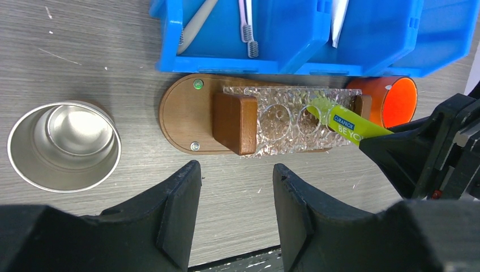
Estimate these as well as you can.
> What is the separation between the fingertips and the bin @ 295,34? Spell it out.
One hundred eighty-three millimetres
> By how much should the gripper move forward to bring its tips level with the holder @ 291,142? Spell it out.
Ninety-nine millimetres
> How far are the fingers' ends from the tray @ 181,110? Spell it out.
One hundred sixty-two millimetres
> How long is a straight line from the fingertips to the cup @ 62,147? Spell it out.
Two hundred thirteen millimetres
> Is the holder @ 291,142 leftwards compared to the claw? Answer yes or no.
No
